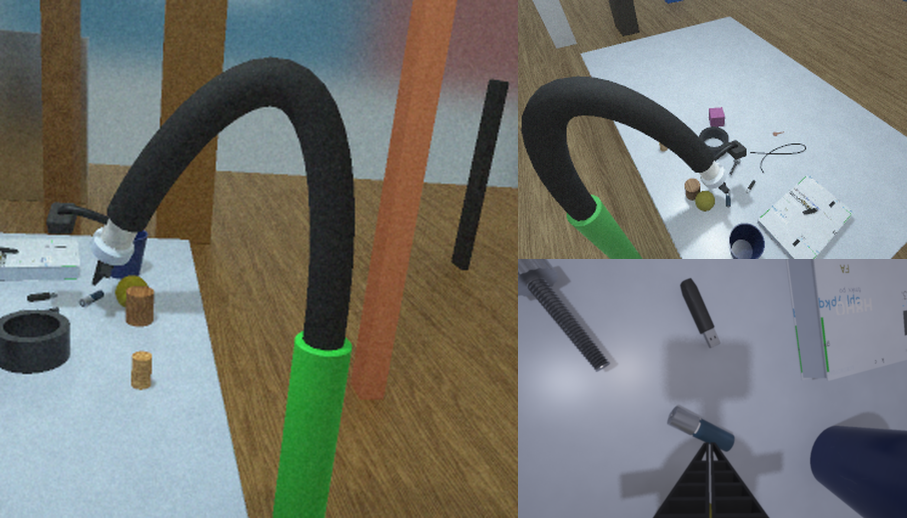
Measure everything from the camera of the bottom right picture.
> Do you know how far the fingertips are from the battery at [700, 428]?
2.2 centimeters
